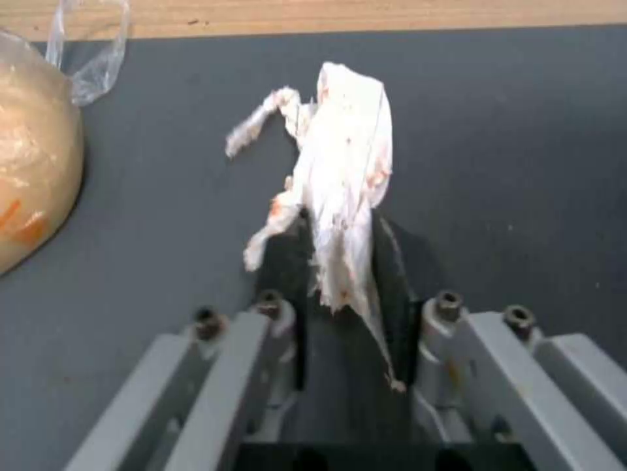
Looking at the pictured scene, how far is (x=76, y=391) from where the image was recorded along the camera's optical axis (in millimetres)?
108

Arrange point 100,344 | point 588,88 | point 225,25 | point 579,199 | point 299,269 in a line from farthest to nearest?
point 225,25, point 588,88, point 579,199, point 100,344, point 299,269

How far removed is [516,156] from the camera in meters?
0.163

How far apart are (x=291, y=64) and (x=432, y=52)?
95mm

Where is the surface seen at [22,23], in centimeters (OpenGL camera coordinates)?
(-21.5, 11.4, -23.7)

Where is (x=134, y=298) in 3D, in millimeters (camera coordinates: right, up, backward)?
(-70, -20, -125)

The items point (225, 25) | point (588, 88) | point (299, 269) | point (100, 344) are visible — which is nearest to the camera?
point (299, 269)

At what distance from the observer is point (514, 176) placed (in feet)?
0.511

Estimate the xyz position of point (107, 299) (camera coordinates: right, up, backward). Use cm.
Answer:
(-8.1, -2.0, -12.4)

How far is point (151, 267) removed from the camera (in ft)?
0.432

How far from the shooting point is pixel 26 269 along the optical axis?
132 millimetres

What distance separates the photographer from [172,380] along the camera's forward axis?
6.5 centimetres

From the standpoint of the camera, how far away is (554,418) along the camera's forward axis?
0.052 m

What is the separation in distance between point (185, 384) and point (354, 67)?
178 mm

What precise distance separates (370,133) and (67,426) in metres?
0.131

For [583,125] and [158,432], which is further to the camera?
[583,125]

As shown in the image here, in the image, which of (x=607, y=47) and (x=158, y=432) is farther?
(x=607, y=47)

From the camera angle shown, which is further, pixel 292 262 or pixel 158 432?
pixel 292 262

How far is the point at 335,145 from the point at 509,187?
0.295 feet

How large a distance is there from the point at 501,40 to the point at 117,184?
24.9cm

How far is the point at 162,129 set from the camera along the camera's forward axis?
0.175m

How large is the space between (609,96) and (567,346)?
0.605 ft

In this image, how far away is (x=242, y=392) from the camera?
0.059 meters
